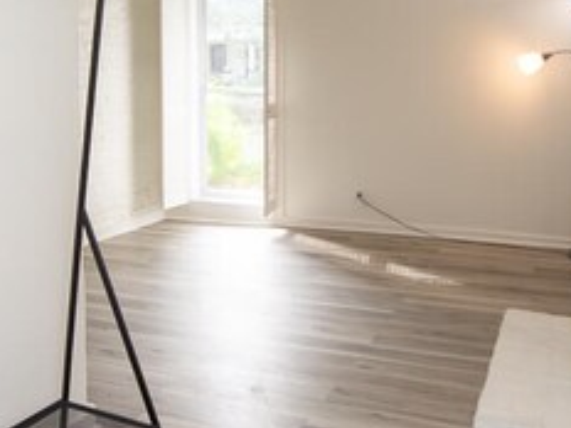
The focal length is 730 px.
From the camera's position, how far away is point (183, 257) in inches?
187

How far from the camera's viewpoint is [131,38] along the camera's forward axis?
17.7 ft

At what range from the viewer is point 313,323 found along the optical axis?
3.54 meters

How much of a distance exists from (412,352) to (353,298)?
0.73m

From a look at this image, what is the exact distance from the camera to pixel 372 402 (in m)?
2.75

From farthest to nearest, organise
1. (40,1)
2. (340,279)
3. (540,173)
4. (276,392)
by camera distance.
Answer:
1. (540,173)
2. (340,279)
3. (276,392)
4. (40,1)

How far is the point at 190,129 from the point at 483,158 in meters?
2.23

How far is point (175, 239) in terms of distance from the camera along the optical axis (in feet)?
17.2

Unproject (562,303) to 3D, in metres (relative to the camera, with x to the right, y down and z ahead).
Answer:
(1.32, 0.42, 3.90)

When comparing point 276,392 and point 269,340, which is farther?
point 269,340

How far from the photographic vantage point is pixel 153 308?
3709 mm

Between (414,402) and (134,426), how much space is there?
106cm

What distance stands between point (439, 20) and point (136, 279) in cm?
272

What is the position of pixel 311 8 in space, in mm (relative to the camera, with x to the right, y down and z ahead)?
(175, -1546, 5386)

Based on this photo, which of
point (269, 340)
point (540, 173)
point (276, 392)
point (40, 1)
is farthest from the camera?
point (540, 173)

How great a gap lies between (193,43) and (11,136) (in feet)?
13.4

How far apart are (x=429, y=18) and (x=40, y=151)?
143 inches

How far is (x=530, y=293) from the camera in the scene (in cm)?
406

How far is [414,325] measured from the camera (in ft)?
11.6

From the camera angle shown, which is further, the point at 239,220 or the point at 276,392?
the point at 239,220

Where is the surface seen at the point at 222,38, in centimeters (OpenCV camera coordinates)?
(-55, -149, 600)

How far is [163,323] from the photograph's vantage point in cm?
350

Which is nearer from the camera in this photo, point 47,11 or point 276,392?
point 47,11
